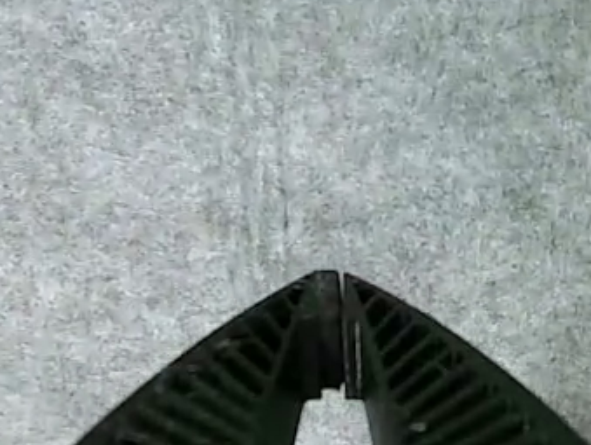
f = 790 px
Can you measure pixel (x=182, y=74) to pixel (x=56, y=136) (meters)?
Around 0.043 meters, point to point.

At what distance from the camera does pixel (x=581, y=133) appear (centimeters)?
Maybe 20.7 centimeters.

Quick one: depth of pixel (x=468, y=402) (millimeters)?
Roughly 98 millimeters.

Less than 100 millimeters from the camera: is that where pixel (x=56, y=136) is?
no

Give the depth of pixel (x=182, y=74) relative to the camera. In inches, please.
About 8.8 inches.

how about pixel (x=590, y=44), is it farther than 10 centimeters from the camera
yes

